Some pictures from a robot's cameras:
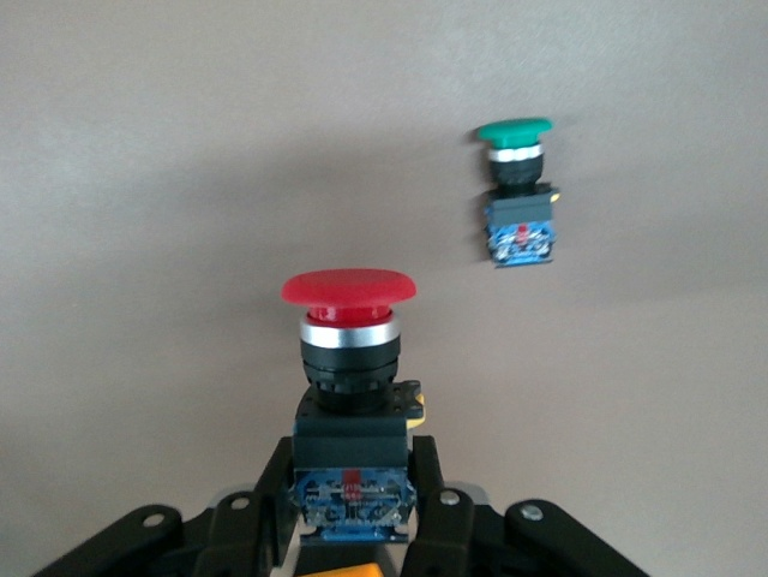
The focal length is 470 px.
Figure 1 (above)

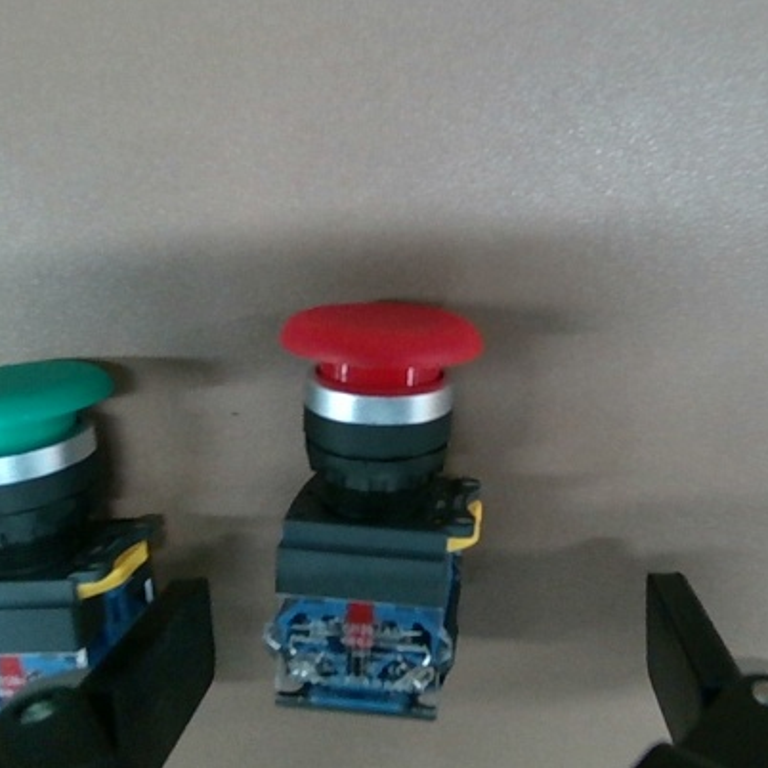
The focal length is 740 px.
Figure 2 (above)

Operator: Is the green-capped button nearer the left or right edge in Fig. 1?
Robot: right
